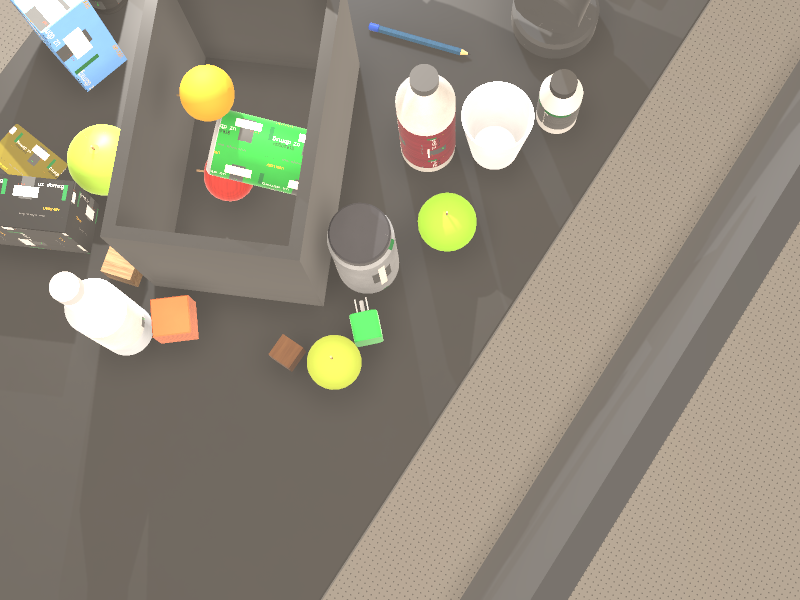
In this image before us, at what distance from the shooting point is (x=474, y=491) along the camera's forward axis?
2201 millimetres

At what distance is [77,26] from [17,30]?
1.226m

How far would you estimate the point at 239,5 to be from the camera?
1281mm

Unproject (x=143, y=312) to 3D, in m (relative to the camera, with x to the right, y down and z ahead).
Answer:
(-0.290, 0.014, 1.342)

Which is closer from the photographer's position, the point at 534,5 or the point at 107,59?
the point at 534,5

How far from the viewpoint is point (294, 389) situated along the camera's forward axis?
135.1 centimetres

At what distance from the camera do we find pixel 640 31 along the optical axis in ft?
4.670

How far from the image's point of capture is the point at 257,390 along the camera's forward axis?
1.353m

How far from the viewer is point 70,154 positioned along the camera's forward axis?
1.353 meters

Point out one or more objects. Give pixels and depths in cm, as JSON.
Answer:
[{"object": "pencil", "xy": [417, 39], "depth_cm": 142.4}, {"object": "block", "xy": [174, 319], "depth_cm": 132.9}]

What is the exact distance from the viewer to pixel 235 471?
4.379 feet

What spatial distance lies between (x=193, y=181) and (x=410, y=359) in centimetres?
33.5

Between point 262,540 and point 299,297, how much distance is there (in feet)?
0.898

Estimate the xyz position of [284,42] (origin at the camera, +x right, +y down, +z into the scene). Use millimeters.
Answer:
(-133, -296, 1362)

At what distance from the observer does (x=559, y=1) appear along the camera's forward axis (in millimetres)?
1291

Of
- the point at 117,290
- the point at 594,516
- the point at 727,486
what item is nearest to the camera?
the point at 594,516

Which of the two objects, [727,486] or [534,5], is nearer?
[534,5]

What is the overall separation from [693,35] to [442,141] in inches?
48.85
